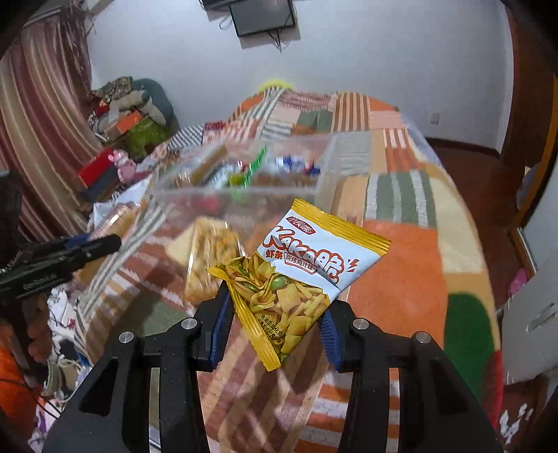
distance from camera to the spot at column 220, row 88: 136.4 cm
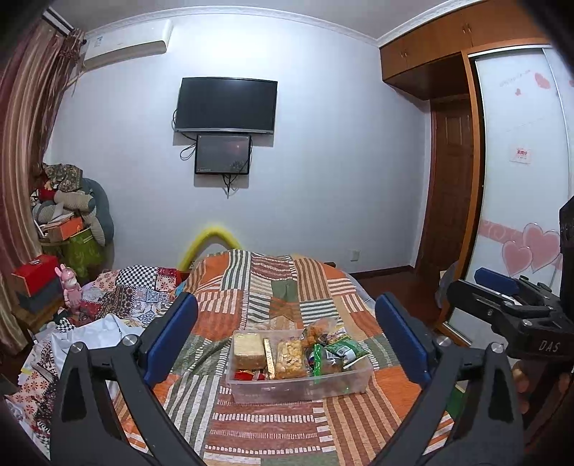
distance from camera to the spot at column 389, row 271: 226.5 cm
